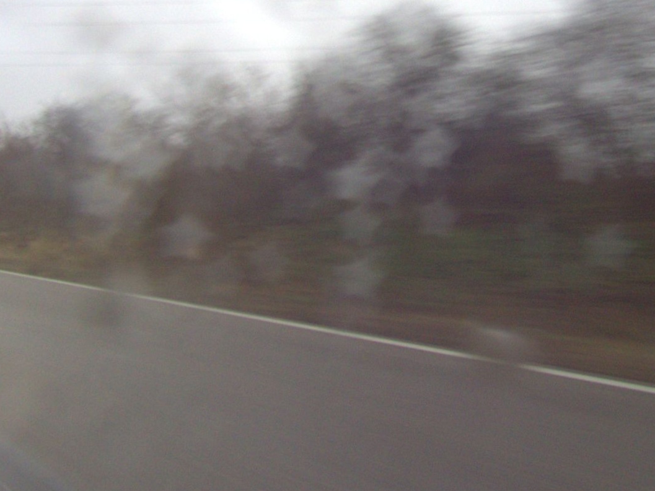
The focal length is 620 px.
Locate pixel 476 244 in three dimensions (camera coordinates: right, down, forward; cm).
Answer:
(260, -1, 1054)

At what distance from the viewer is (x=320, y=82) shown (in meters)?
15.8

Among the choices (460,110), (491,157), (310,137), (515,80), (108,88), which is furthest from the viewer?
(108,88)

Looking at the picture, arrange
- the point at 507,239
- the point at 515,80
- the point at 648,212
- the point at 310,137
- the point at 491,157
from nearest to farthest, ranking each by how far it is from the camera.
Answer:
the point at 648,212
the point at 507,239
the point at 515,80
the point at 491,157
the point at 310,137

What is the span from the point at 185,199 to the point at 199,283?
6.31 m

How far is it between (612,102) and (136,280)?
1037 cm

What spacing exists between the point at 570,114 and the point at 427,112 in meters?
3.09

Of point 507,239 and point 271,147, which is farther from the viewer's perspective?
point 271,147

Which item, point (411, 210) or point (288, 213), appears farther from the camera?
point (288, 213)

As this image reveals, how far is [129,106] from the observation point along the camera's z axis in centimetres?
2609

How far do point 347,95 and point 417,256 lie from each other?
5.43 metres

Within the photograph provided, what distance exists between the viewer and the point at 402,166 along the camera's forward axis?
13.1m

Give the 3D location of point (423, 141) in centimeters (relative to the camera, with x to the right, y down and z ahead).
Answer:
(206, -216, 1300)

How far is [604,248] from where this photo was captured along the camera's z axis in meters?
8.86

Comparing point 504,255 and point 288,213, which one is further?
point 288,213

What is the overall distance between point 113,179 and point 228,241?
8561mm

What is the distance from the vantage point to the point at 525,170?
10900 millimetres

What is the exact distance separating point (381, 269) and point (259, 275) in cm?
335

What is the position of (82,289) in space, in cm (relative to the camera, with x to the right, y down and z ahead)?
(-466, 80, 1258)

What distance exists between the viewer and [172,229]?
1890 centimetres

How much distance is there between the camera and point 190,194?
1976cm

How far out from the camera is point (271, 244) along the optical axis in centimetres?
1461

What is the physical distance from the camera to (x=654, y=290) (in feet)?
26.1
